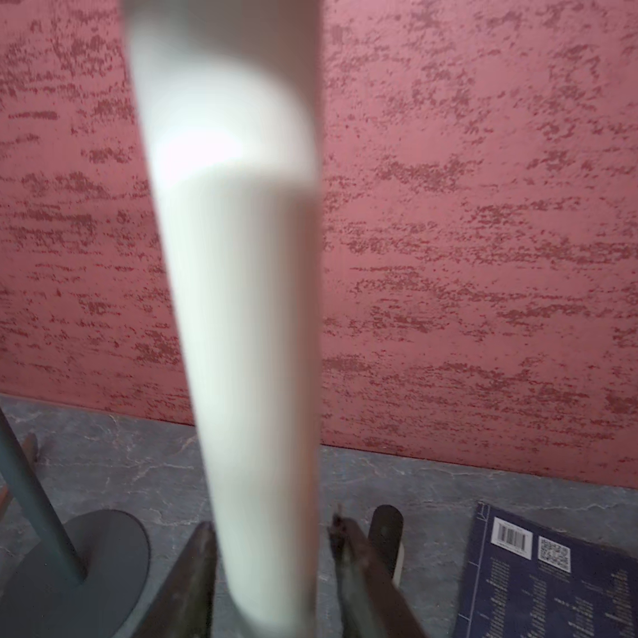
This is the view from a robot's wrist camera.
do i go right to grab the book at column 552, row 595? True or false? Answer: true
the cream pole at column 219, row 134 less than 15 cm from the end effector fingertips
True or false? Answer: true
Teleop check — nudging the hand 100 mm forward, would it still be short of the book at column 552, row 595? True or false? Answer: true
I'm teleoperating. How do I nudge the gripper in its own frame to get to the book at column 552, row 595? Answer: right by 24.7 cm; down by 25.6 cm; forward by 14.0 cm
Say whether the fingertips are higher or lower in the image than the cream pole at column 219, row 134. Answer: lower
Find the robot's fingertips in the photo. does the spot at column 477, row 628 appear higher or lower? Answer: lower
